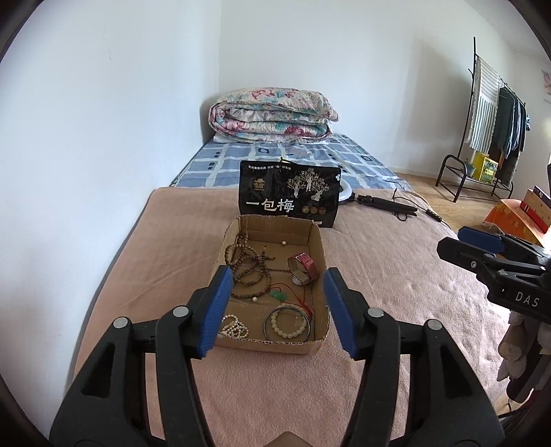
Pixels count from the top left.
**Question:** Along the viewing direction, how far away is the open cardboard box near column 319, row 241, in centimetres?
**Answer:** 39 cm

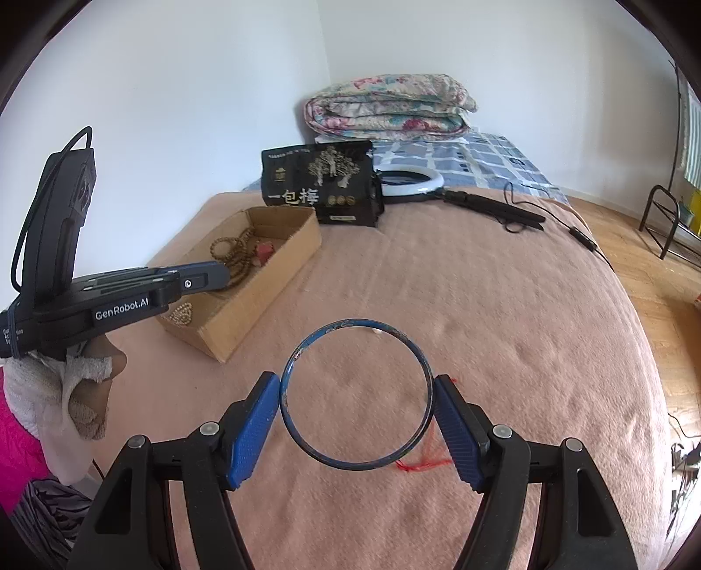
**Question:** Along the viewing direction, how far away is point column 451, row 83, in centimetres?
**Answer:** 76 cm

